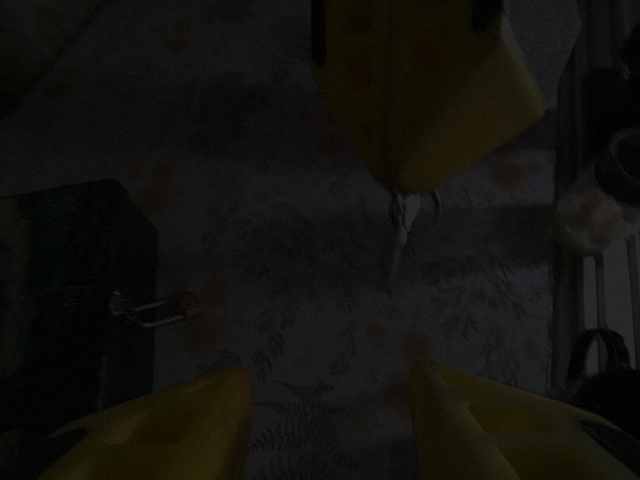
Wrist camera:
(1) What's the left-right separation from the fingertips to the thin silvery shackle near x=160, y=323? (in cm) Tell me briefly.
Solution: 14.0 centimetres left, approximately.
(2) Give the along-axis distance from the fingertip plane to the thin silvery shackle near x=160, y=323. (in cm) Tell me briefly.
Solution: About 19.5 centimetres along the axis.
